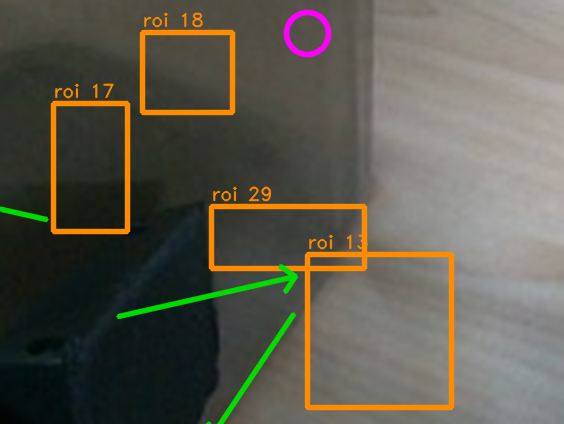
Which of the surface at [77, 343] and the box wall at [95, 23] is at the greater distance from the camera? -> The box wall at [95, 23].
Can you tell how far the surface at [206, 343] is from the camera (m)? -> ~0.097 metres.
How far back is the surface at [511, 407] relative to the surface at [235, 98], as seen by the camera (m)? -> ~0.046 metres.
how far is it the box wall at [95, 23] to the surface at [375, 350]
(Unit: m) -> ~0.089 metres.
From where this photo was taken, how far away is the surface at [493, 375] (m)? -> ~0.147 metres.
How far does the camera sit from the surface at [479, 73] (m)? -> ~0.197 metres.
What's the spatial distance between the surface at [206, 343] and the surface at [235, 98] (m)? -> ~0.030 metres.
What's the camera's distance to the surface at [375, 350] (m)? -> ~0.155 metres.
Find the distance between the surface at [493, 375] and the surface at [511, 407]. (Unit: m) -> ~0.007 metres.
